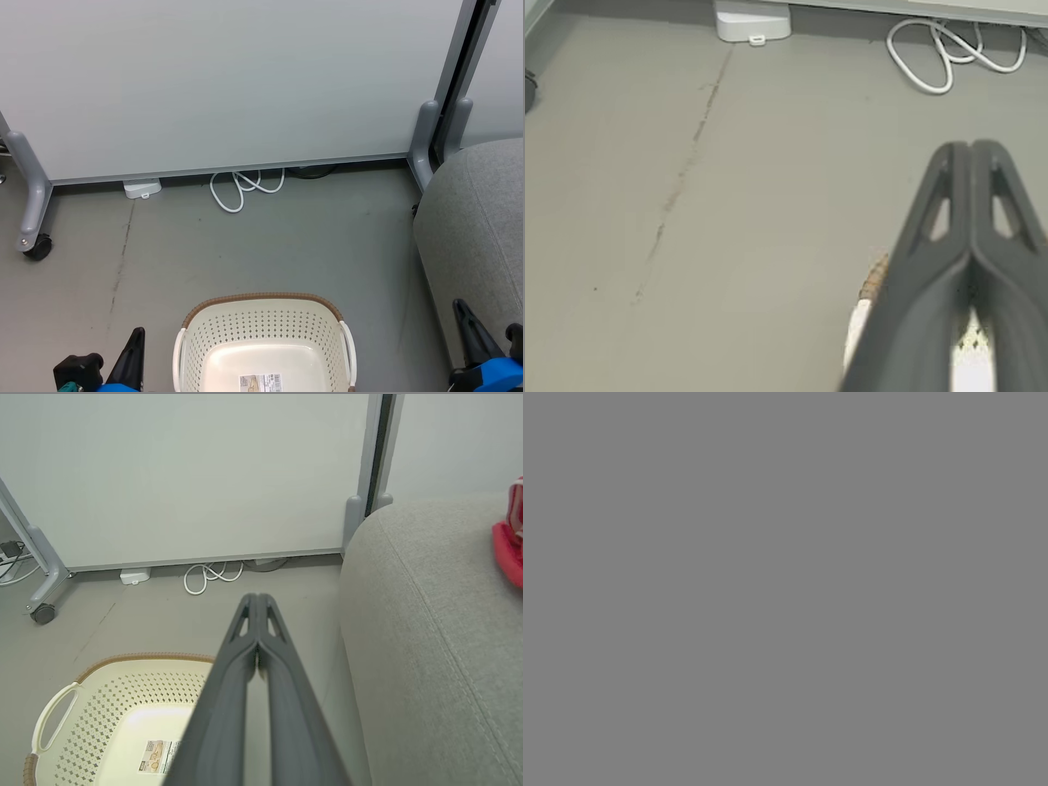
Prompt: Need depth of point (817, 256) from the camera.
(A) 0.626 m (B) 0.331 m
Response: A

Prompt: Quick one: point (660, 25) nearer the lens than point (587, 180)?
(A) No (B) Yes
Response: A

Prompt: From the camera, how far is point (701, 242)?
(A) 3.760 m (B) 2.088 m (C) 0.644 m (D) 1.160 m
Response: C

